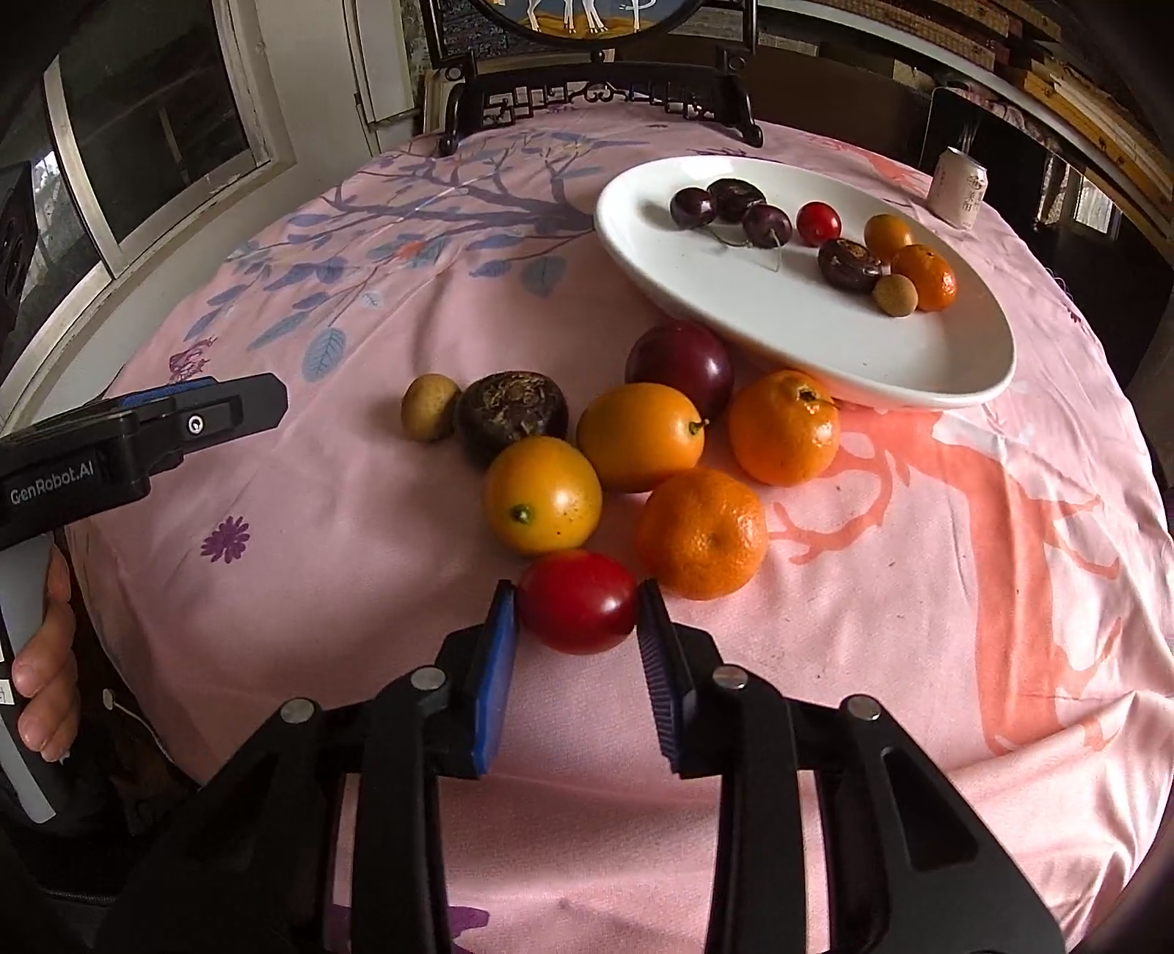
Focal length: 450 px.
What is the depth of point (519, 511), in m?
0.12
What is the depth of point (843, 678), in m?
0.11
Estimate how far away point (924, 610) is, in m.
0.12
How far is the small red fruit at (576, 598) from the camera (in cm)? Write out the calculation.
Actual span ≈ 2.7 cm
Opposite edges: (576, 550), (576, 654)
Span in the image = 654 - 550 = 104 px
Depth = focal length * actual span / span in the image = 450 * 2.7 / 104 = 11.7 cm
